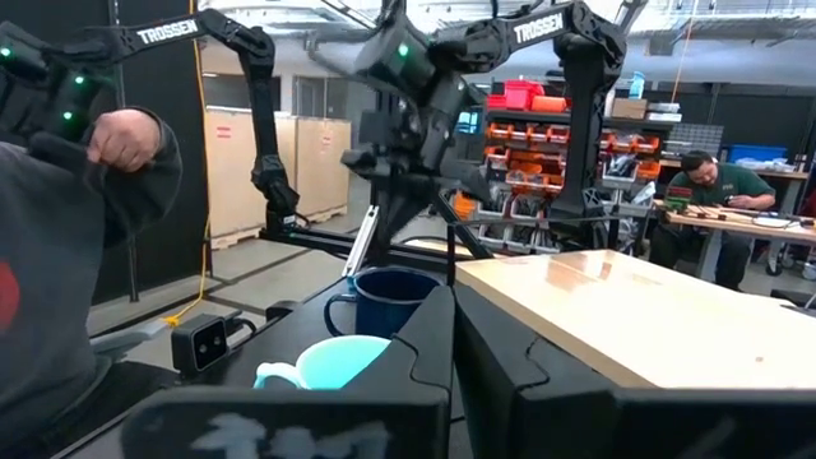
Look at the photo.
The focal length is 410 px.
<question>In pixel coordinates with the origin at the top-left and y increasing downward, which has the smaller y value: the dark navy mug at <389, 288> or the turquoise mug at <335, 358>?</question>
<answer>The dark navy mug.</answer>
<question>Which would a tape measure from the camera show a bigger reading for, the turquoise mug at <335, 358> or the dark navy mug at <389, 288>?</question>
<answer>The dark navy mug.</answer>
